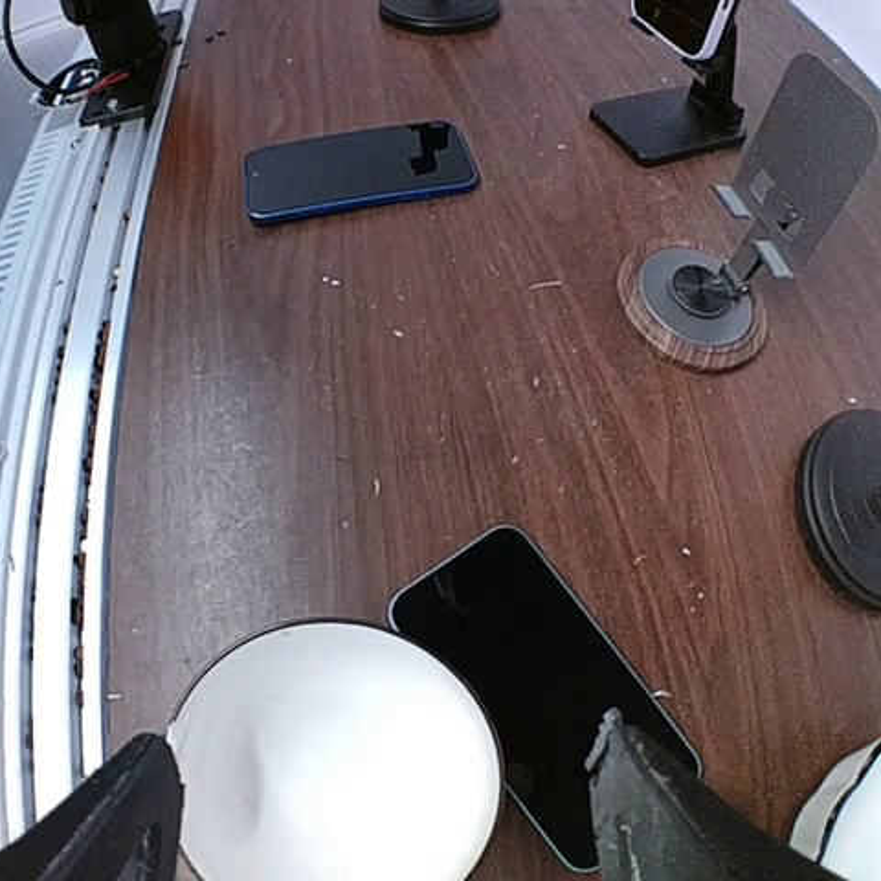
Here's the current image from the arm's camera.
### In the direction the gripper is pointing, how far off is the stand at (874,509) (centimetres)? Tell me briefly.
14.5 centimetres ahead.

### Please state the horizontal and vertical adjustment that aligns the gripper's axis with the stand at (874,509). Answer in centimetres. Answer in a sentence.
Move the gripper 24.7 centimetres to the right and 4.3 centimetres down.

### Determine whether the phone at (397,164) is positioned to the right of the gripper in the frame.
yes

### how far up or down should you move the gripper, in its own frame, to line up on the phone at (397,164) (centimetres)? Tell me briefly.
You'd move 9.7 centimetres up.

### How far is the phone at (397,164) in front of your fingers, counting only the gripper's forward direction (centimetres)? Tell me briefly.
Estimated 35.4 centimetres.

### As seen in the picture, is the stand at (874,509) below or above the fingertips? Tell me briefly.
The stand at (874,509) appears above the fingertips in the picture.

